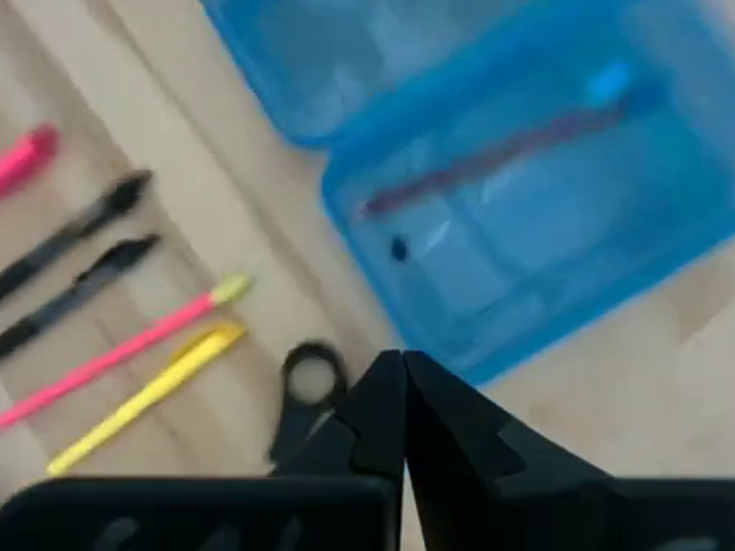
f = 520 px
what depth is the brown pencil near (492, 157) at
11 in.
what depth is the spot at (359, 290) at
11 in.
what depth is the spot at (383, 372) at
4 in.
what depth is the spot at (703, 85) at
12 in.
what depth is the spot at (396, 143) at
11 in.
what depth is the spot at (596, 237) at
11 in.
